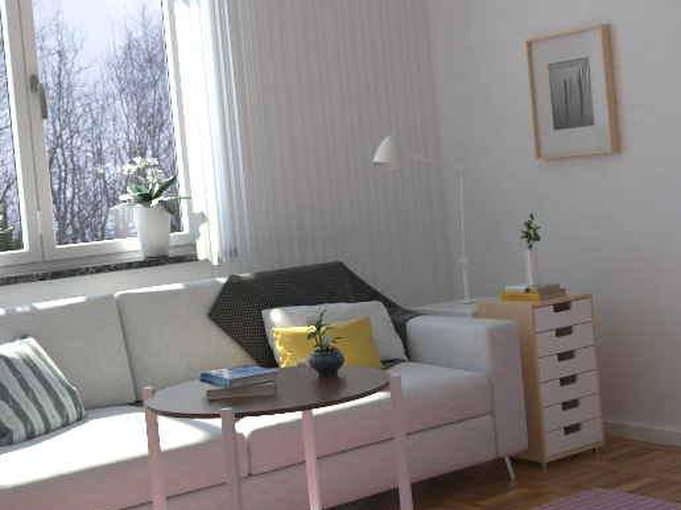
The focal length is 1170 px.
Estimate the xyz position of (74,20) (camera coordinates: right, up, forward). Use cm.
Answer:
(-110, 97, 482)

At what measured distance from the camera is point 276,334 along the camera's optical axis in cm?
434

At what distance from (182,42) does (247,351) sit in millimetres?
1298

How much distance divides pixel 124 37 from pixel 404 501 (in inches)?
110

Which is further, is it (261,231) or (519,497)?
(261,231)

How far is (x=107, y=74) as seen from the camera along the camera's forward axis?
16.1ft

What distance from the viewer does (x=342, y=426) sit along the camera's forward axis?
12.8 feet

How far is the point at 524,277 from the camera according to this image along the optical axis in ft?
17.4

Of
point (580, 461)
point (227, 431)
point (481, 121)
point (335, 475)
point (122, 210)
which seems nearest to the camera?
point (227, 431)

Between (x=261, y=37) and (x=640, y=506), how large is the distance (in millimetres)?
2448

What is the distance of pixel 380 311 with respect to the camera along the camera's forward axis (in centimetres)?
467

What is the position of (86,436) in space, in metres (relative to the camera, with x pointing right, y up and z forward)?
(-0.78, -0.56, 3.63)

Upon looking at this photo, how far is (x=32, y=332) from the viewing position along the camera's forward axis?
160 inches

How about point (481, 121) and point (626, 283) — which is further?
point (481, 121)

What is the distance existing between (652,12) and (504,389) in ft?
5.24

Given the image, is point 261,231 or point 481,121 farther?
point 481,121

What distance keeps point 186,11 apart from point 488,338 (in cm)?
181

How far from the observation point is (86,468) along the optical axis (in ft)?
11.1

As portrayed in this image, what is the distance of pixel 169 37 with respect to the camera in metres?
5.05

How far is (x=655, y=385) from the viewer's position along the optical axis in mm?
4767

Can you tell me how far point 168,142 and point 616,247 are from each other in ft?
6.44

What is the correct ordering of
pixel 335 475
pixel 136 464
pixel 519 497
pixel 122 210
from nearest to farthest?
pixel 136 464, pixel 335 475, pixel 519 497, pixel 122 210

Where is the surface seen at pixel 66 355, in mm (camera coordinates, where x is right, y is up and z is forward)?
(-953, -348, 4107)
